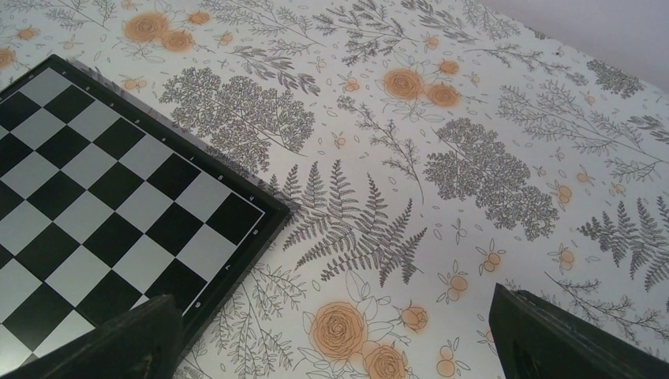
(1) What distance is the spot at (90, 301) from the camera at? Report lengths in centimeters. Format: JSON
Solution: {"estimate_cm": 23.1}
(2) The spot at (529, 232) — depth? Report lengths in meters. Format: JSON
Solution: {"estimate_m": 0.280}
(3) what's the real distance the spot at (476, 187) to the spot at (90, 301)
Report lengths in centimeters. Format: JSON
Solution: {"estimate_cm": 31.1}
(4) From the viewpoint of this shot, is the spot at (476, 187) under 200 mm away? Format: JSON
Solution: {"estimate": false}
